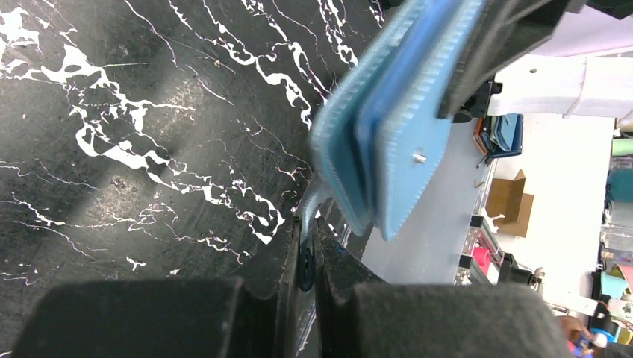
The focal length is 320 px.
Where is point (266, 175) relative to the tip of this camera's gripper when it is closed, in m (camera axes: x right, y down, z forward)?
(-0.044, -0.024, 0.189)

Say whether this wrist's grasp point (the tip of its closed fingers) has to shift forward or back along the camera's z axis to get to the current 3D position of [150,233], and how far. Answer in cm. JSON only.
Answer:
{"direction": "forward", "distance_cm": 11.0}

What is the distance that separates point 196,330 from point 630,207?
2.84m

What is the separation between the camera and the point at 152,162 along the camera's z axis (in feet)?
0.84

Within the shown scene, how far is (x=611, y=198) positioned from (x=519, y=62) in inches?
96.09

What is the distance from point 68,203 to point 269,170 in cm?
17.6

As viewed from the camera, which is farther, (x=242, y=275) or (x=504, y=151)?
(x=504, y=151)

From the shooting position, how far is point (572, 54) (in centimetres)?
53.8

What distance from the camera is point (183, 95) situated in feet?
0.89

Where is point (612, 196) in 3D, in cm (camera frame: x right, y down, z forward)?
(197.0, 9.4, 207.9)

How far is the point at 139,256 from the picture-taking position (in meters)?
0.25

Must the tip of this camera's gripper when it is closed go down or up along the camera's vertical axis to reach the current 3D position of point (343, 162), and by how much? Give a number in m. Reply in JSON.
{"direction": "up", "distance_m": 0.023}

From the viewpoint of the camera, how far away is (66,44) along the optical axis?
0.695ft

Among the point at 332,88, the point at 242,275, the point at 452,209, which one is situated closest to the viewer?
the point at 242,275

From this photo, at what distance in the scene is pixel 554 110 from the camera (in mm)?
360

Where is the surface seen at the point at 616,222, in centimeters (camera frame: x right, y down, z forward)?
(193.2, 25.6, 201.5)

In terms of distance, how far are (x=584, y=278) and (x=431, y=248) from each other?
6.470 ft

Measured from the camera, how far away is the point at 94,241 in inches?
9.12

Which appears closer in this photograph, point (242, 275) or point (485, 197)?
point (242, 275)

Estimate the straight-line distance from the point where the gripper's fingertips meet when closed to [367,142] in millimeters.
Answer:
74

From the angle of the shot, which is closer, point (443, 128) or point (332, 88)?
point (443, 128)

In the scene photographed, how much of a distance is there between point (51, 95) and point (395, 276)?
1.684 feet

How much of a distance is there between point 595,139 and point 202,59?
284.5 centimetres

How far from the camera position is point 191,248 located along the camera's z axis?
285mm

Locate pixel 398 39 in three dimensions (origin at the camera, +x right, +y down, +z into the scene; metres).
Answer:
(0.024, -0.039, 0.087)

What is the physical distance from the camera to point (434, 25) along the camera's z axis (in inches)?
3.40

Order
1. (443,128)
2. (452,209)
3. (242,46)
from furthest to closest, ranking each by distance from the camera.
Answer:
(452,209) → (242,46) → (443,128)
